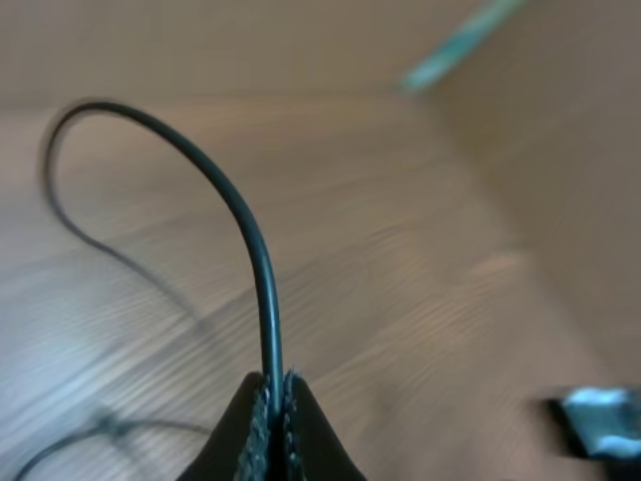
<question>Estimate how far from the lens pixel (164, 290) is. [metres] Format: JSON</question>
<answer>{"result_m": 0.405}</answer>
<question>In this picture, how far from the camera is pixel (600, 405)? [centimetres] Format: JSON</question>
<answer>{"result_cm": 29.0}</answer>
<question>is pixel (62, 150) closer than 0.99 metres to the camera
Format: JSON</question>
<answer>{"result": true}</answer>
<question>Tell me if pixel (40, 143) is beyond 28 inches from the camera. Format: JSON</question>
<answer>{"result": false}</answer>
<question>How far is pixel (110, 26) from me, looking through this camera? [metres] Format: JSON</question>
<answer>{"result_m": 0.384}</answer>
